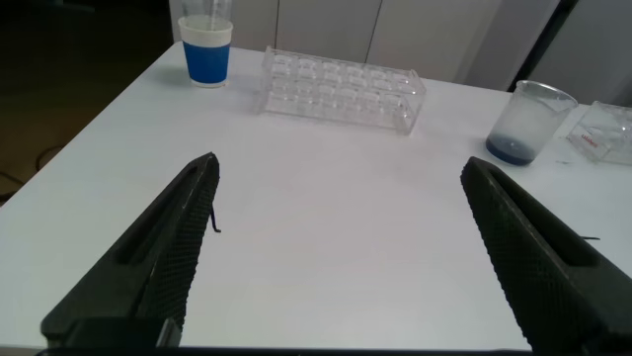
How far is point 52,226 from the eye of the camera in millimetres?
286

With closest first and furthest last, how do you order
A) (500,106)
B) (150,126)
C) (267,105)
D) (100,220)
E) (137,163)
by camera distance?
1. (100,220)
2. (137,163)
3. (150,126)
4. (267,105)
5. (500,106)

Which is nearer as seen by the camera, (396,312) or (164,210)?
(164,210)

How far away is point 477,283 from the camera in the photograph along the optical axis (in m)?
0.311

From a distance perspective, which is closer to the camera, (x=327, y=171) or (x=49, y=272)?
(x=49, y=272)

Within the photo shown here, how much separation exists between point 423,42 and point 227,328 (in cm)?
122.0

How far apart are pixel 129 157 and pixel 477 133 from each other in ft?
1.713

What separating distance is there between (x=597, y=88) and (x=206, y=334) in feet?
6.729

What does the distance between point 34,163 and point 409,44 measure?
1.615 m

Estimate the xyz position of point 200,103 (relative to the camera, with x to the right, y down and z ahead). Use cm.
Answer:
(-16.2, -10.9, 47.3)

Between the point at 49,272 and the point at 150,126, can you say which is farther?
the point at 150,126

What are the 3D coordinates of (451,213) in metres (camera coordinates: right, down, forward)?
(0.169, 0.043, 0.380)

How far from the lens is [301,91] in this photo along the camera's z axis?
0.462 m

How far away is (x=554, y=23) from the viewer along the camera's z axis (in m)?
1.452

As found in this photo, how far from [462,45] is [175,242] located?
48.72 inches

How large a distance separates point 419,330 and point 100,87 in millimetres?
2140

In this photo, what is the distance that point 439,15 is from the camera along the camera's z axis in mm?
1102

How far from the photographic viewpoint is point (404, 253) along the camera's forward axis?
0.324 meters

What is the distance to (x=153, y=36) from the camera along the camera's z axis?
8.073 feet

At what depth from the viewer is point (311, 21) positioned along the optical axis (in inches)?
50.48

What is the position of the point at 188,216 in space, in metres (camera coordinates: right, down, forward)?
(-0.035, 0.011, 0.091)

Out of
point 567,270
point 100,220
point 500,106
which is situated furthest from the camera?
point 500,106

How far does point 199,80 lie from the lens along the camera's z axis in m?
0.501
